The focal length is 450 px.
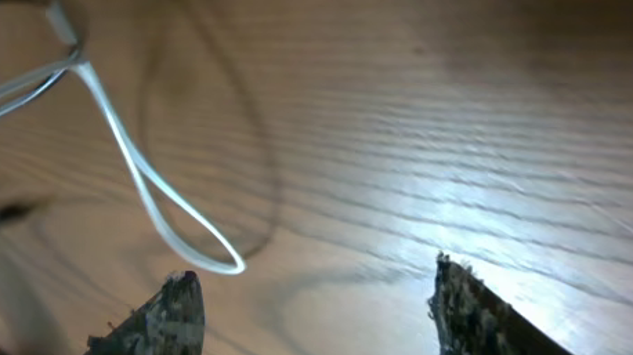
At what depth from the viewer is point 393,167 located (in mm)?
172

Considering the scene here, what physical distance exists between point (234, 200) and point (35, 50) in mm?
167

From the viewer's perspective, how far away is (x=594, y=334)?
0.154 m

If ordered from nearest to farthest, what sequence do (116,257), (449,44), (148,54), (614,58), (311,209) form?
1. (614,58)
2. (449,44)
3. (311,209)
4. (148,54)
5. (116,257)

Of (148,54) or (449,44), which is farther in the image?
(148,54)

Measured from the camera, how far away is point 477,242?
16.5cm

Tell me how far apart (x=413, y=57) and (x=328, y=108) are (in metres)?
0.040

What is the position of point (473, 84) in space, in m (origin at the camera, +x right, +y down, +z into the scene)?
(0.052, -0.031, 0.149)

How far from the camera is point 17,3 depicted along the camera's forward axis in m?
0.262

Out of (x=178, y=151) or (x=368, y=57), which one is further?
(x=178, y=151)

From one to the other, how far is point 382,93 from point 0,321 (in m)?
0.438

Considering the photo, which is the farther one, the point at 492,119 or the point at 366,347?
the point at 366,347

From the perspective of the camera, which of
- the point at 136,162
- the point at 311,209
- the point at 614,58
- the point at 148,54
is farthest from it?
the point at 136,162

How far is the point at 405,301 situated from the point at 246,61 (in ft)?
0.398

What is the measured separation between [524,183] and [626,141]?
3.1 centimetres

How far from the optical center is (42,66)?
26.8 centimetres

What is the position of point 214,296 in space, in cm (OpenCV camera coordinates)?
(-5.6, 6.5, 24.8)

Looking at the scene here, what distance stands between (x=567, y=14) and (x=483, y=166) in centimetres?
5.4

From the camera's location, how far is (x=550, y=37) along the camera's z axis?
13.4cm

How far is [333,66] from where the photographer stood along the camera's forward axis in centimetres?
17.2

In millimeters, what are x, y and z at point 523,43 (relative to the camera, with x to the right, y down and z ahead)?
(64, -42, 138)

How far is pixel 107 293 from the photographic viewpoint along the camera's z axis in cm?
30.5

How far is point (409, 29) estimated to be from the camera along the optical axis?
0.153 metres
